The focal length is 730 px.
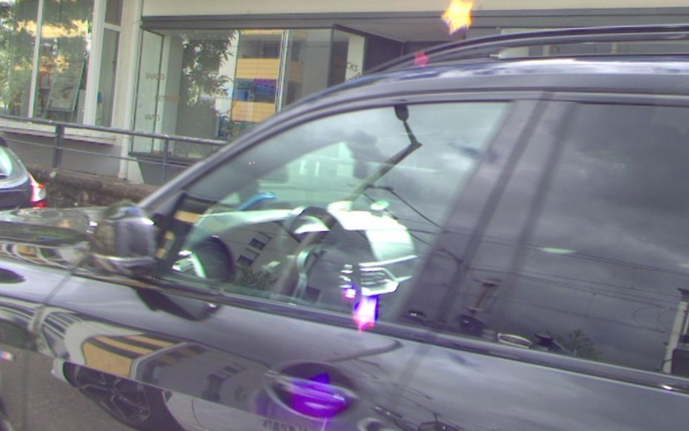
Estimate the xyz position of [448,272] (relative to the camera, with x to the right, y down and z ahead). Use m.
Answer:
(0.46, 0.24, 3.17)

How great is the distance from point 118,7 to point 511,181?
11.7 m

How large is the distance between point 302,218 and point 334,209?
0.11 meters

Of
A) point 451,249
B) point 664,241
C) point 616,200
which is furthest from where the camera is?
point 451,249

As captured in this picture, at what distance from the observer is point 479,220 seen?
1.47 metres

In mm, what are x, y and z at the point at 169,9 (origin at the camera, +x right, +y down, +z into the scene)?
(-2731, -3136, 11524)

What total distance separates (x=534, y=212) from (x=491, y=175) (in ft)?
0.48

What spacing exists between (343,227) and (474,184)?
2.60 feet

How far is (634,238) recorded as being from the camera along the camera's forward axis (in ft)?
4.35

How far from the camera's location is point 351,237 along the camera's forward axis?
7.37 ft

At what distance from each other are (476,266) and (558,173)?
5.73ft

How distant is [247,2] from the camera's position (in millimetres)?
10632

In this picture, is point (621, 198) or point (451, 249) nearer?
point (621, 198)

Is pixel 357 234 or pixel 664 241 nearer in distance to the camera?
pixel 664 241

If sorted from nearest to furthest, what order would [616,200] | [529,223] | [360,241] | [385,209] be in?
[529,223] < [616,200] < [360,241] < [385,209]

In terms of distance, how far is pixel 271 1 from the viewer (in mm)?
10364

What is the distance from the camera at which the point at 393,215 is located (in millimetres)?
3274

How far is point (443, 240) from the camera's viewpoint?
3.12m

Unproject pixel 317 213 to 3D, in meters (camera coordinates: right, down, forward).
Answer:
(-0.08, -0.01, 2.13)

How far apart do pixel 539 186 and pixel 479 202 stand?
4.8 inches

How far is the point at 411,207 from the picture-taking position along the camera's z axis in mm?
3206

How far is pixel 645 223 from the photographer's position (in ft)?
4.29

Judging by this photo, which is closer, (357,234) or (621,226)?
(621,226)
